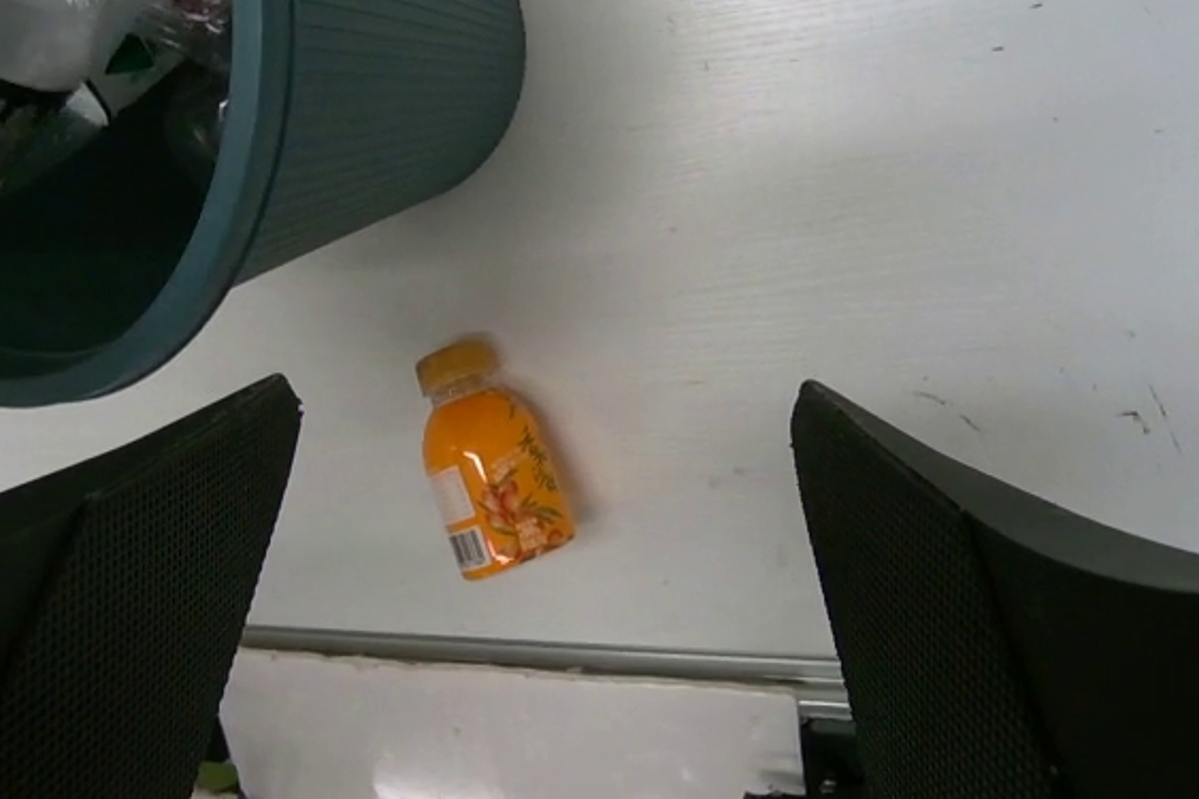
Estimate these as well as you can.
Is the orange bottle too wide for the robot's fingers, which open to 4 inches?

No.

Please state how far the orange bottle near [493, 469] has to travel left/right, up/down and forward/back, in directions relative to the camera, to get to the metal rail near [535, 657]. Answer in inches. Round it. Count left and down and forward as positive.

(-1, 5, 4)

